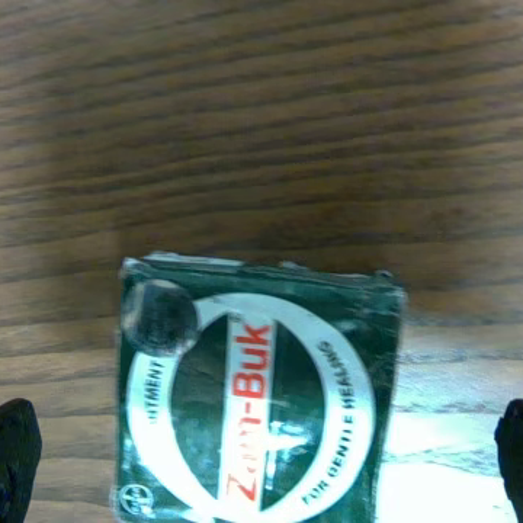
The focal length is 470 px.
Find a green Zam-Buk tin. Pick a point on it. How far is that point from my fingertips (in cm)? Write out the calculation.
Where the fingertips would meet: pixel (259, 429), depth ≈ 9.5 cm
Green Zam-Buk tin: pixel (257, 343), depth ≈ 10.0 cm
Ahead = object depth - fingertip depth = 10.0 - 9.5 = 0.5 cm
Right of the fingertips ≈ 0.0 cm
Down from the fingertips ≈ -1.7 cm
Straight-line distance = sqrt(ahead^2 + right^2 + down^2) = sqrt(0.5^2 + 0.0^2 + (-1.7)^2) = 1.8 cm
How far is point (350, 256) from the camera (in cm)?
12.2
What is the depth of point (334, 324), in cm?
9.8
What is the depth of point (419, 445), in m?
0.127
